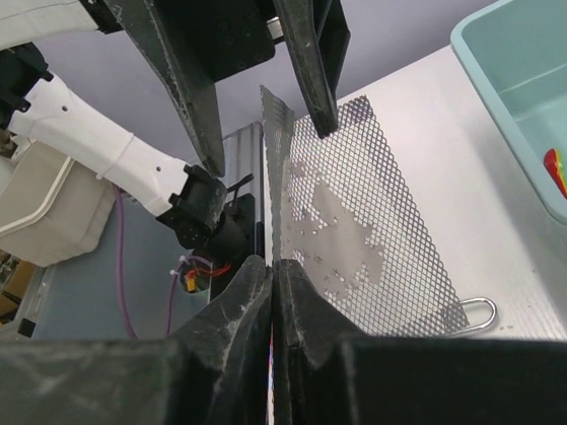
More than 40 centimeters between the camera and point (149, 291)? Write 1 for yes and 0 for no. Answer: 1
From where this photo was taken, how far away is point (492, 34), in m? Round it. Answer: Roughly 0.47 meters.
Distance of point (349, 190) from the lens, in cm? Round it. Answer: Roughly 21 centimeters.
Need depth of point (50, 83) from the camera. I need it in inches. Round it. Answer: Roughly 18 inches.
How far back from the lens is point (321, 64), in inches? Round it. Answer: Roughly 7 inches.
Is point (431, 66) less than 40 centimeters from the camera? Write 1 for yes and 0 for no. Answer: 0
